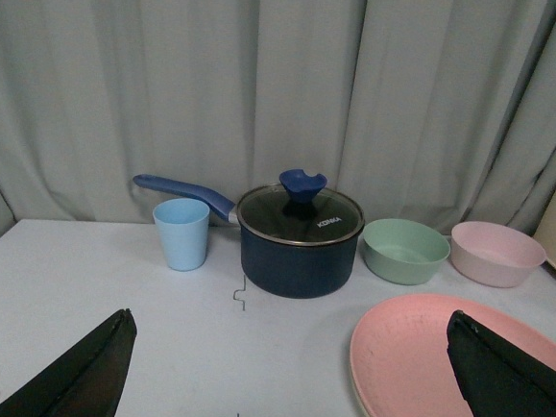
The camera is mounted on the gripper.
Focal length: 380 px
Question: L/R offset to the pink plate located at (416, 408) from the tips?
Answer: Right: 148 mm

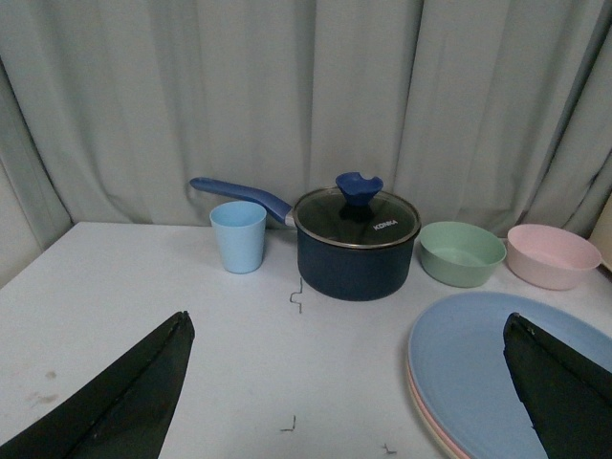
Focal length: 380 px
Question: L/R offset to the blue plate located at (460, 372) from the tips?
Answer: Right: 151 mm

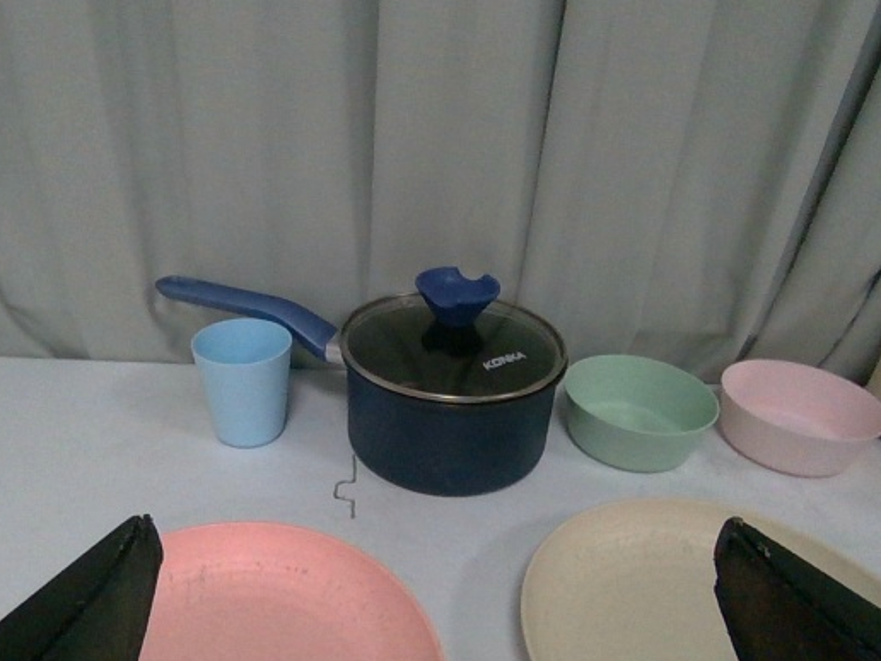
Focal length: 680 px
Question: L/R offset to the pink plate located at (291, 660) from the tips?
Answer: Left: 47 mm

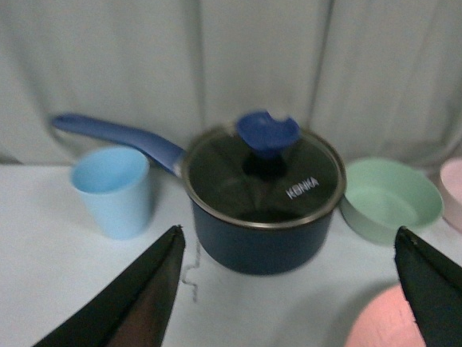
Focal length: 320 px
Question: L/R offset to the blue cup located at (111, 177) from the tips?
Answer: Left: 170 mm

